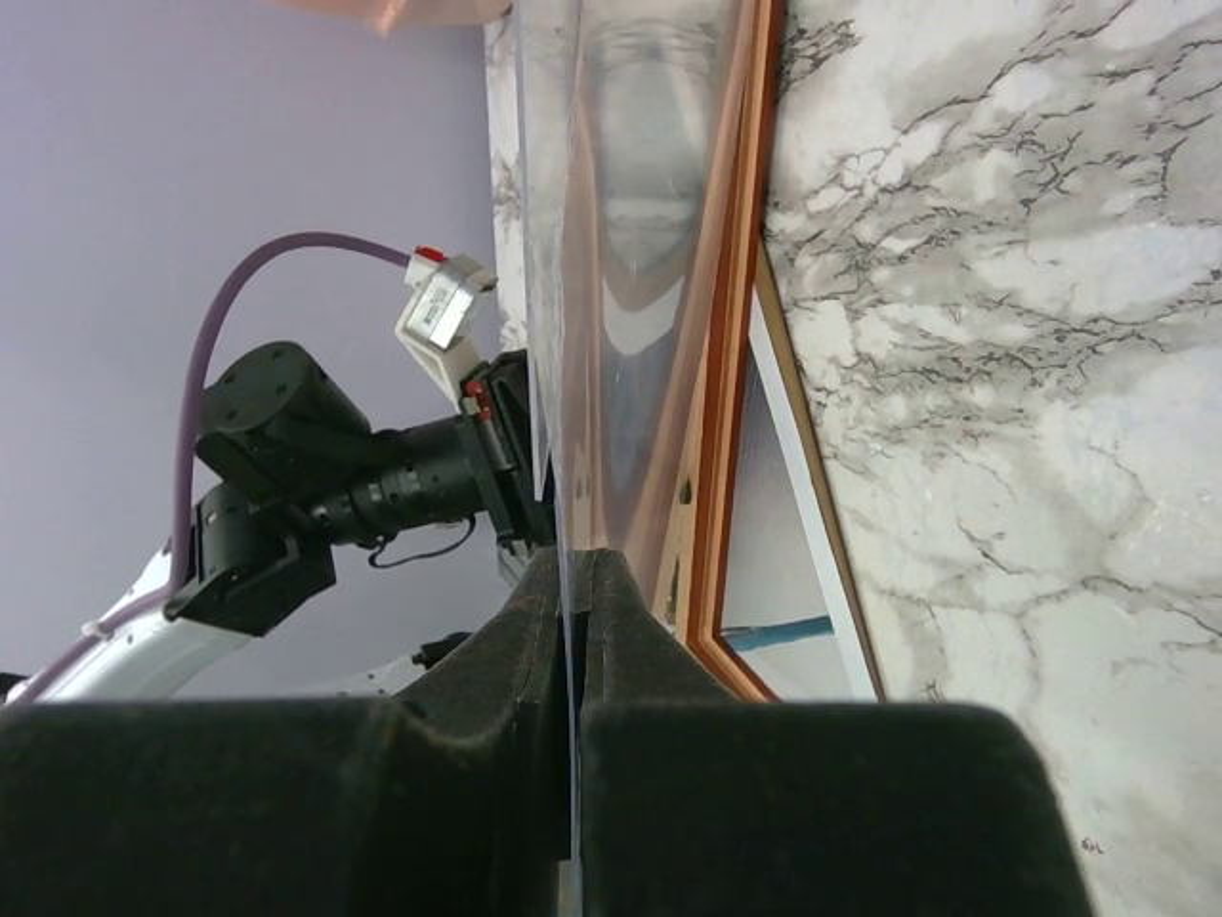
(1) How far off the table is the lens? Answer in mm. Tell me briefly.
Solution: The camera is at 221 mm.
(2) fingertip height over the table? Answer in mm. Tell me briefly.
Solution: I'd estimate 172 mm.
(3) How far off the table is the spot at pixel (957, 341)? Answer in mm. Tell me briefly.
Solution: It's 0 mm up.
